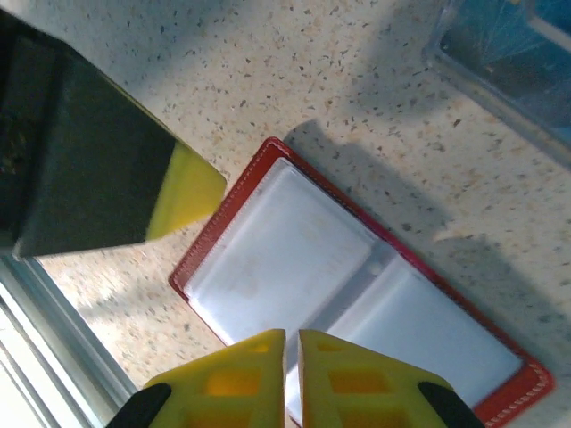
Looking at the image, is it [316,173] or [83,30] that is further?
[83,30]

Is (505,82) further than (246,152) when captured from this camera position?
No

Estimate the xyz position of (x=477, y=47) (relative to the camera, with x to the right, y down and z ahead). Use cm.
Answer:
(7.1, -6.3, 12.8)

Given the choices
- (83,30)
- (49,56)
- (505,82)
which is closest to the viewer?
(49,56)

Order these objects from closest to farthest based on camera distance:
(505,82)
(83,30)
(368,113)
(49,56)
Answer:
(49,56) < (505,82) < (368,113) < (83,30)

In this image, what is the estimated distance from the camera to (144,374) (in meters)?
0.222

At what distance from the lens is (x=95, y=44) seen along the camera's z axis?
0.226m

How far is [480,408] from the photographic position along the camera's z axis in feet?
0.457

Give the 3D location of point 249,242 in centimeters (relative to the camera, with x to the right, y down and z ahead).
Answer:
(-1.9, 1.3, 17.6)

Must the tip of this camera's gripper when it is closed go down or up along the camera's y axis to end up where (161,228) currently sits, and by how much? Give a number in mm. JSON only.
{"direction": "up", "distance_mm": 31}

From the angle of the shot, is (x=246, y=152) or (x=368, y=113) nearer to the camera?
(x=368, y=113)

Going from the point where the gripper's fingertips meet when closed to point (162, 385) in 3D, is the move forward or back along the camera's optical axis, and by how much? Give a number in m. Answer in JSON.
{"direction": "back", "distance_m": 0.030}

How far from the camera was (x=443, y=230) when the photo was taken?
14.9cm

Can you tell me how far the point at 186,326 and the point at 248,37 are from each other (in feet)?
0.544

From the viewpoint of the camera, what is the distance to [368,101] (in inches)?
6.26

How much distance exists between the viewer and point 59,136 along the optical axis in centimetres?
9.3

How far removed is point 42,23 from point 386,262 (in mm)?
283

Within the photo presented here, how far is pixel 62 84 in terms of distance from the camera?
0.090 m

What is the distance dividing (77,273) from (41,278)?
4.5 centimetres

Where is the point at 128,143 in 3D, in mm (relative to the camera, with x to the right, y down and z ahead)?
(-46, -22, 101)

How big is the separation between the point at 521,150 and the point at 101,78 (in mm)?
149

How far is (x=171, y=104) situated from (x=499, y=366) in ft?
0.678

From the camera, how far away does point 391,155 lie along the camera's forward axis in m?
0.156

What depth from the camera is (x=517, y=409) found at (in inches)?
5.32

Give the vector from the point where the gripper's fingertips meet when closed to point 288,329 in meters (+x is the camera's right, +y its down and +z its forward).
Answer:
(-0.001, 0.020, 0.076)

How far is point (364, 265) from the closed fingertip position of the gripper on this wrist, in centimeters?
7.1

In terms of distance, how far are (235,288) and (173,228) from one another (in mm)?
69
